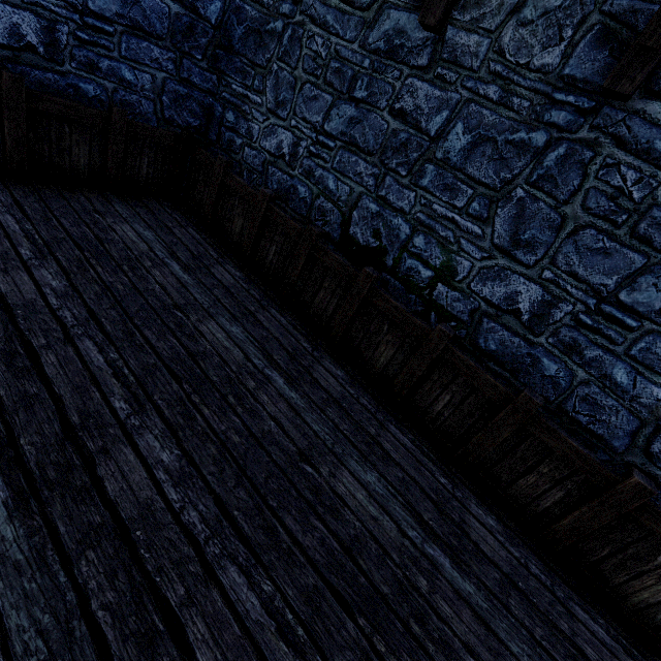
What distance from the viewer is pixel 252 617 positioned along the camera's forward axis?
1744 millimetres

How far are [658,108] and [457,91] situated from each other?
1.53 metres

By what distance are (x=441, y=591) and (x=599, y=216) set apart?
10.1 feet

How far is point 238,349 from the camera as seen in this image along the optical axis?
10.9ft

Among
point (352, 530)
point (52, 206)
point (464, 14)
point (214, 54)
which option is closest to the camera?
point (352, 530)

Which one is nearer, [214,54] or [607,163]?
[607,163]

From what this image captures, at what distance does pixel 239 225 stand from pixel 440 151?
2.87 meters

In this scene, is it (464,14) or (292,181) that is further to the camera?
(292,181)

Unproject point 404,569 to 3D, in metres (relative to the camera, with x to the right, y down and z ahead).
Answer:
(0.52, 1.67, 2.31)

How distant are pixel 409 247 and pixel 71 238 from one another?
12.0ft

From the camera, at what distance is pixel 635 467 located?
2.81 meters

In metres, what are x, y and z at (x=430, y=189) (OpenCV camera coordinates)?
(1.03, -1.45, 3.41)

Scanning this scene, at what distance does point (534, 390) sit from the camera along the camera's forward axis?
3.17 meters

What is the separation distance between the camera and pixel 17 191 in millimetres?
3771

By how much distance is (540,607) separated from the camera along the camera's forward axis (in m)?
2.54

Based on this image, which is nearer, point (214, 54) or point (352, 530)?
point (352, 530)

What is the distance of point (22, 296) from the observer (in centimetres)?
268

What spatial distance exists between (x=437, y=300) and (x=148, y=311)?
2.94 m

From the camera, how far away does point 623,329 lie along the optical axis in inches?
106

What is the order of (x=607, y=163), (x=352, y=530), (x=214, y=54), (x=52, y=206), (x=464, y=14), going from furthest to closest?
(x=214, y=54), (x=52, y=206), (x=464, y=14), (x=607, y=163), (x=352, y=530)

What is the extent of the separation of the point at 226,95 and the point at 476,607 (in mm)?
6382

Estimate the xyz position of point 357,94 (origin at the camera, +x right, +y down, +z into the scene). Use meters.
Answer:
(0.31, -2.64, 3.69)

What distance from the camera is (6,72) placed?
337 centimetres
